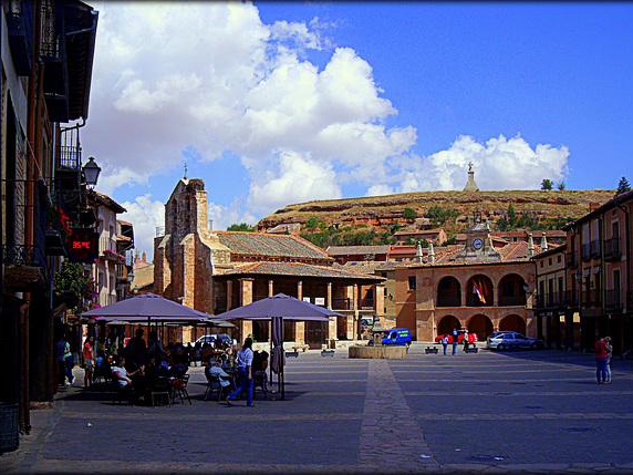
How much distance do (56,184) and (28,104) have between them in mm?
6140

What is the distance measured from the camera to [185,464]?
32.1 feet

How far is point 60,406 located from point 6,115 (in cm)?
821

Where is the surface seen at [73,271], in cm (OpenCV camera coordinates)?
(-777, 110, 2481)

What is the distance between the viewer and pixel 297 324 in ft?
193

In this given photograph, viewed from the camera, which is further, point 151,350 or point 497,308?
point 497,308

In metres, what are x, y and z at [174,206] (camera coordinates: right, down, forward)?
(-12.38, -2.70, 67.41)

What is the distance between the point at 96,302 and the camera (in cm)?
4218

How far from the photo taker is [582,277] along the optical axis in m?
46.5

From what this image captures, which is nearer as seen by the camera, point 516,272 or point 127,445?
point 127,445

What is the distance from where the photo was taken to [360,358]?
41.8 meters

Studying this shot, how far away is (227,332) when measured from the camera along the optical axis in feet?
202

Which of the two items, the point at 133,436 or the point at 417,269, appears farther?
the point at 417,269

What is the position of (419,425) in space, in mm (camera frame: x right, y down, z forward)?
(1789, 3252, 13307)

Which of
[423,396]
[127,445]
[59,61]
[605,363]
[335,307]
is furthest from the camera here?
[335,307]

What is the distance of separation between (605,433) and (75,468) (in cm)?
801

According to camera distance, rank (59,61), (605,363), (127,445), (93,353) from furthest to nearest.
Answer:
(93,353), (605,363), (59,61), (127,445)

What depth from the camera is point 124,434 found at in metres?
12.6

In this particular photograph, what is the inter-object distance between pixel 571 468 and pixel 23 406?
8.54m

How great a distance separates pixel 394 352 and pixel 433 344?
25.5 metres

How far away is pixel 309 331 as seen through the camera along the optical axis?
2396 inches

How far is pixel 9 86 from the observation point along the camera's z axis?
11683 millimetres

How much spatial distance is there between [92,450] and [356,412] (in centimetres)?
599
